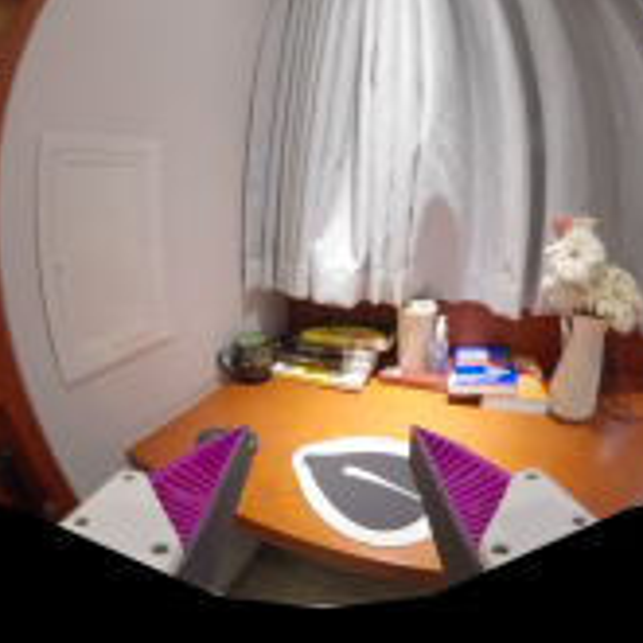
| proximity winner pixel (395, 434) vs pixel (48, 200) | pixel (48, 200) |
| 3D distance between the white container seen at (422, 337) and pixel (333, 387) (meters) | 0.23 |
| dark grey mouse mat in view | yes |
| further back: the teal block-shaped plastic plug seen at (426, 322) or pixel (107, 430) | not in the image |
| white wall position in the image | (103, 255) |
| camera depth of the blue box (meters) | 0.67 |
| farther target (pixel (516, 465), pixel (165, 208)) | pixel (165, 208) |
